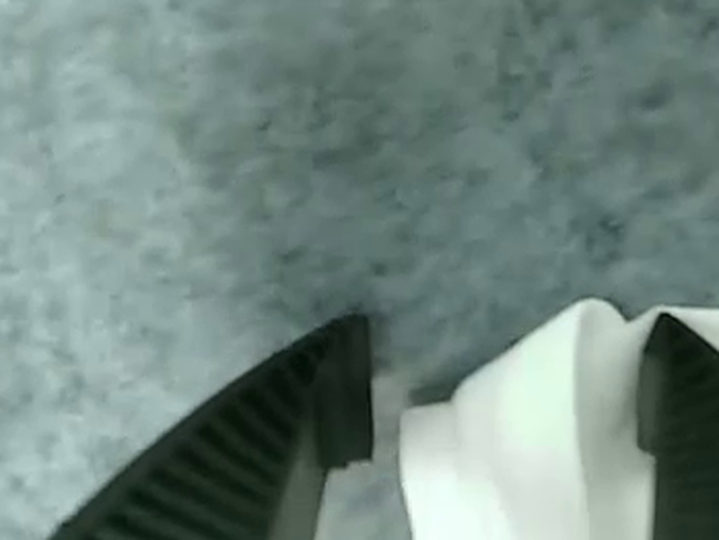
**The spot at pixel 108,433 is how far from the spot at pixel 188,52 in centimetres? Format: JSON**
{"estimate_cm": 5.6}

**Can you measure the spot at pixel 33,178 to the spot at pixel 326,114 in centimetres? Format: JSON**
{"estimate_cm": 4.0}

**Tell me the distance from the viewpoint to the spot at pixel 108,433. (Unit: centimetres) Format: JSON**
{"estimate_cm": 13.8}

